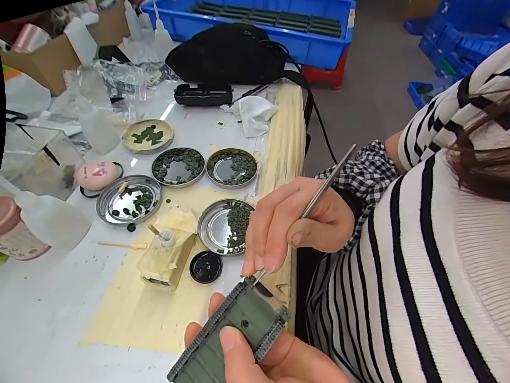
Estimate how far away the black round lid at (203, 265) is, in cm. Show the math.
Opposite edges: (205, 250), (205, 284)
Actual span ≈ 3.9 cm
Span in the image = 284 − 250 = 34 px
Focal length ≈ 220 px
Depth = focal length × actual span / span in the image = 220 × 3.9 / 34 = 25.2 cm
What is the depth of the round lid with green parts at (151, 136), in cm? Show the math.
Opposite edges: (124, 144), (172, 128)
Actual span ≈ 8.8 cm
Span in the image = √((172 − 124)² + (144 − 128)²) = 51 px
Depth = focal length × actual span / span in the image = 220 × 8.8 / 51 = 38.0 cm
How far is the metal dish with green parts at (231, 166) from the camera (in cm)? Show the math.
Opposite edges: (205, 168), (258, 168)
Actual span ≈ 8.2 cm
Span in the image = 258 − 205 = 53 px
Depth = focal length × actual span / span in the image = 220 × 8.2 / 53 = 34.0 cm
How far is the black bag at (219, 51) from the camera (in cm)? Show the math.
Opposite edges: (170, 51), (288, 56)
Actual span ≈ 26.5 cm
Span in the image = √((288 − 170)² + (56 − 51)²) = 118 px
Depth = focal length × actual span / span in the image = 220 × 26.5 / 118 = 49.4 cm
